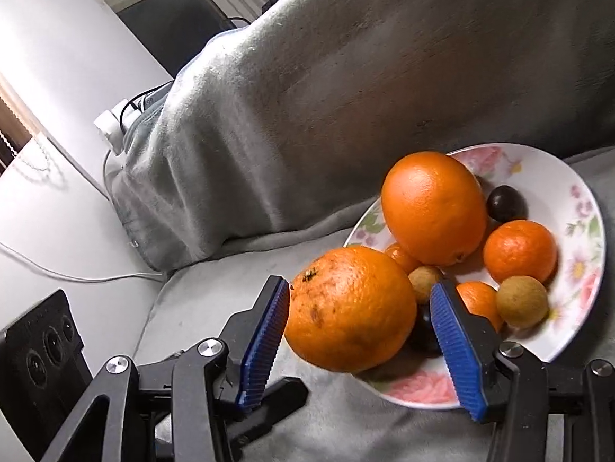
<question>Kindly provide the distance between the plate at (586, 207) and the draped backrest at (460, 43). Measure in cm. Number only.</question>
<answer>11.9</answer>
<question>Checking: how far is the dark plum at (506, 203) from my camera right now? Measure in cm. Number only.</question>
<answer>18.8</answer>
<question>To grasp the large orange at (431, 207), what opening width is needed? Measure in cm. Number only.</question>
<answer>6.3</answer>
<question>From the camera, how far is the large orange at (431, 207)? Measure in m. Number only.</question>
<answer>0.179</answer>
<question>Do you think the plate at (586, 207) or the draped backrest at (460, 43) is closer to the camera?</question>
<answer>plate</answer>
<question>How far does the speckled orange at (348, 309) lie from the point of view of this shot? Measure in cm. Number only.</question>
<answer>14.1</answer>
